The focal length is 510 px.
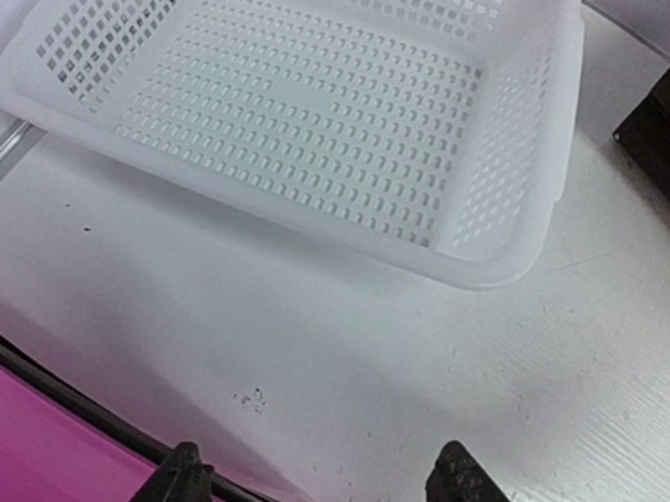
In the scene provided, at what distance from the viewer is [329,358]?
0.313 metres

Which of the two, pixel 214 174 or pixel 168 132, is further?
pixel 168 132

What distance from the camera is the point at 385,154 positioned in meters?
0.354

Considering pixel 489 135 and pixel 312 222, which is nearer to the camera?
pixel 312 222

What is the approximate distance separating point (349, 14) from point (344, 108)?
0.095 m

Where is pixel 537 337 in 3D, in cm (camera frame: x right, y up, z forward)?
(13.6, -6.0, 32.0)

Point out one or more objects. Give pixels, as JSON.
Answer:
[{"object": "white mesh plastic basket", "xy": [309, 84]}]

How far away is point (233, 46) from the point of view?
38.6cm

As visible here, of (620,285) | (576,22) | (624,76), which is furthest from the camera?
(624,76)

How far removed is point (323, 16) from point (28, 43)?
23.8 cm

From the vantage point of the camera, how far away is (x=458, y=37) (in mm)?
375

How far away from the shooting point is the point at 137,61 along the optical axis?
37.5cm

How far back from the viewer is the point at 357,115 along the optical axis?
367 millimetres

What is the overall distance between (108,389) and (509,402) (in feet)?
0.853

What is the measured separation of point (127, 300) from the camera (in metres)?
0.319

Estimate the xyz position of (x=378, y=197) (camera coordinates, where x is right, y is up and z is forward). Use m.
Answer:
(0.030, 0.037, 0.344)

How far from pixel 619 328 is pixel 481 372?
0.112 m

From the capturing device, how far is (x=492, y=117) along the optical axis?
0.341 meters
